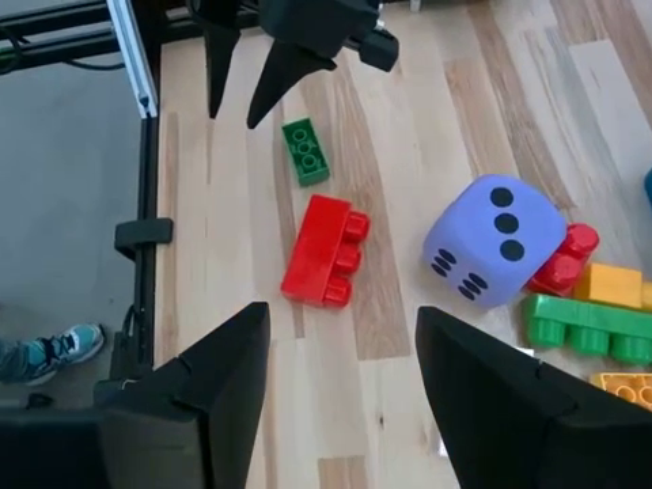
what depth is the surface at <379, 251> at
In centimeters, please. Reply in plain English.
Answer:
The range from the camera to the surface at <379, 251> is 41.6 cm.
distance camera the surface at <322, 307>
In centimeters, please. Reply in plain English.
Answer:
The surface at <322, 307> lies at roughly 40.0 cm from the camera.
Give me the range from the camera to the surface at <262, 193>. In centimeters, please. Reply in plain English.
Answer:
The range from the camera to the surface at <262, 193> is 44.6 cm.
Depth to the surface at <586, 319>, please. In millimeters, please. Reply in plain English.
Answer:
The surface at <586, 319> sits 353 mm from the camera.
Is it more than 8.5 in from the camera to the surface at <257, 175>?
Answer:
Yes.
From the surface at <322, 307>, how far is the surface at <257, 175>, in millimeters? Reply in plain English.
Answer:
From the surface at <322, 307> to the surface at <257, 175> it is 155 mm.
